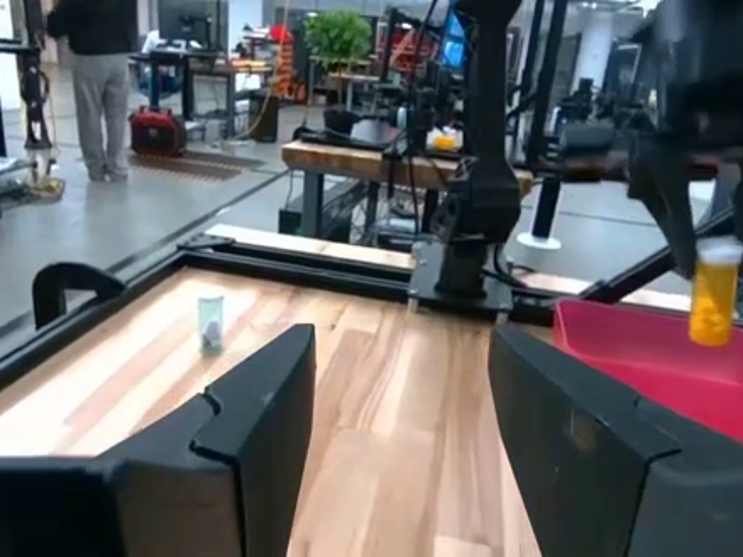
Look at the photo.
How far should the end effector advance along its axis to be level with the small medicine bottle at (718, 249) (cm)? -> 22.7 centimetres from the fingertips.
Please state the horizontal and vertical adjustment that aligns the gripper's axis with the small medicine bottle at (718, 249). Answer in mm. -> It's 212 millimetres to the right and 57 millimetres down in the gripper's frame.
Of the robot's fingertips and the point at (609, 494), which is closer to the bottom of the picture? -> The point at (609, 494) is nearer the bottom of the picture than the robot's fingertips.
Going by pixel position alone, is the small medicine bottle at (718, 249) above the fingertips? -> Yes.
